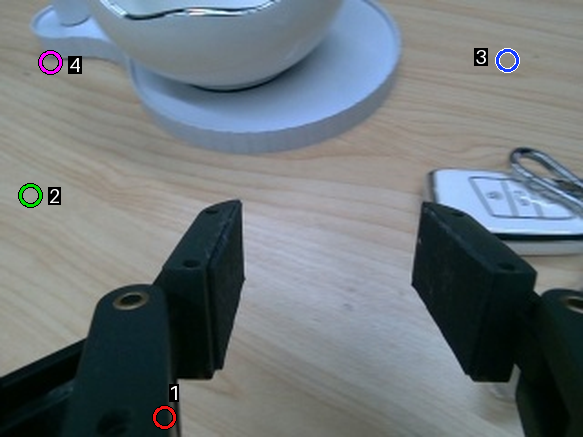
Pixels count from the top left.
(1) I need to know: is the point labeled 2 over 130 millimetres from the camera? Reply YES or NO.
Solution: YES.
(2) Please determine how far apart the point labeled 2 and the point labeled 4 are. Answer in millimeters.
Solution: 124
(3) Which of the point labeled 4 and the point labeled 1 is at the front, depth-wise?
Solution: point labeled 1
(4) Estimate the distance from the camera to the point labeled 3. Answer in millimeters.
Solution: 245
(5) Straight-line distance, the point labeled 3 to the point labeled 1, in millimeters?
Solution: 277
